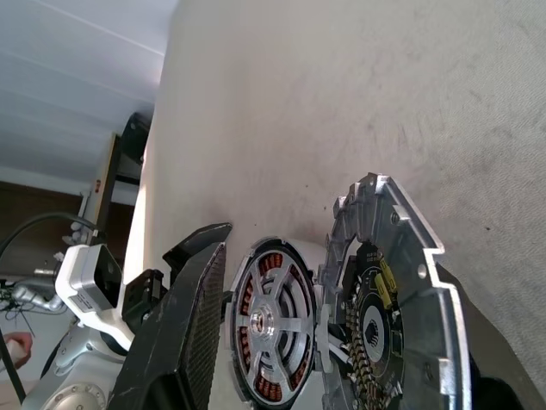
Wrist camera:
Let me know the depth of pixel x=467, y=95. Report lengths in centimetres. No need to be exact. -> Approximately 15 centimetres
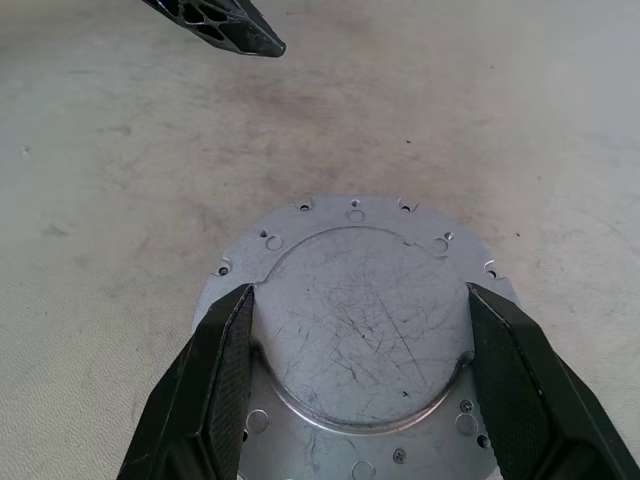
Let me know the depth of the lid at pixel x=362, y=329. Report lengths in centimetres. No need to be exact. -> Approximately 10 centimetres
